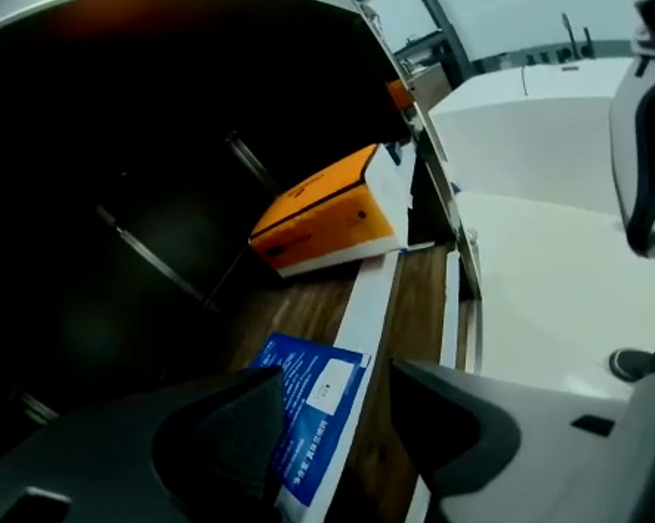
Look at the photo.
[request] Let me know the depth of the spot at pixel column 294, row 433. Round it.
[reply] ~5 inches
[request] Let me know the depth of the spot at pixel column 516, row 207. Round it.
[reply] ~38 inches
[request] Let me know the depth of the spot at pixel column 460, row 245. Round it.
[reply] ~21 inches
